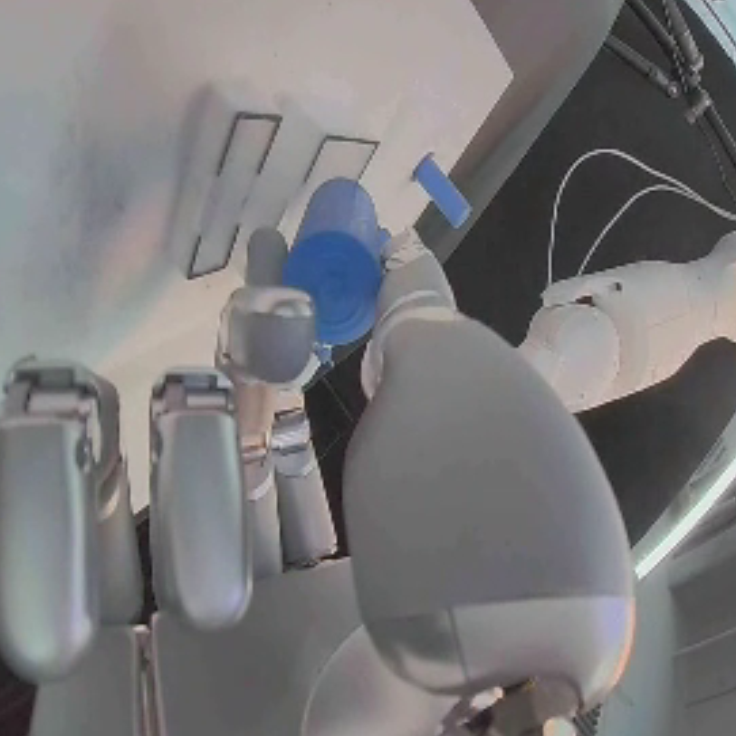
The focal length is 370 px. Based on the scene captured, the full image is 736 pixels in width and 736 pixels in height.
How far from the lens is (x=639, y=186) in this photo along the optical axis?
0.52 m

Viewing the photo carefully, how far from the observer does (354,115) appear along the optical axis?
0.492 feet

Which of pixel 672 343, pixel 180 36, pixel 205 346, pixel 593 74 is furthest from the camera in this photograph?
pixel 593 74

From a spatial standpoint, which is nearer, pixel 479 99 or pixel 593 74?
pixel 479 99

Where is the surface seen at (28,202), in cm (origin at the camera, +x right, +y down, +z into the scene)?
(-8.6, -3.3, 6.4)

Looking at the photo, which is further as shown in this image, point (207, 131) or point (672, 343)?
point (672, 343)

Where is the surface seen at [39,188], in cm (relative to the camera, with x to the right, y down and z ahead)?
(-8.2, -3.6, 6.5)

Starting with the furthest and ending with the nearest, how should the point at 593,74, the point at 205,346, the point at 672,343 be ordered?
the point at 593,74 > the point at 672,343 > the point at 205,346

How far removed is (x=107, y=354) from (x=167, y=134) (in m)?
0.08

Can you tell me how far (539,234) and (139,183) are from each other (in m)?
0.66

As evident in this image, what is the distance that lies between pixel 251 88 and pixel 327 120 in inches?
1.78

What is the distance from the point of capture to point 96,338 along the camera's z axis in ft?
0.39

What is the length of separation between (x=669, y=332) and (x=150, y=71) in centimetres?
47.2

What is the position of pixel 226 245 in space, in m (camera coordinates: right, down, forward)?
(-0.055, -0.038, 0.134)

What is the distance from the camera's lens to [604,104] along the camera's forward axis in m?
0.51

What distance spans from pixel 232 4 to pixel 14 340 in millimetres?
107

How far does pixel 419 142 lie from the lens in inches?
8.64

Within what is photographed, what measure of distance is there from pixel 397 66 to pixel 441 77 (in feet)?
0.16

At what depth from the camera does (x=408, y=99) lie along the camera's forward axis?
172mm

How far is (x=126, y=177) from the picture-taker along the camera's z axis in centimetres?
8.6

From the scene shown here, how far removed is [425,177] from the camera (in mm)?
235

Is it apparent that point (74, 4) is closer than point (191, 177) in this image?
Yes

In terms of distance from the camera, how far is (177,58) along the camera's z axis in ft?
0.24
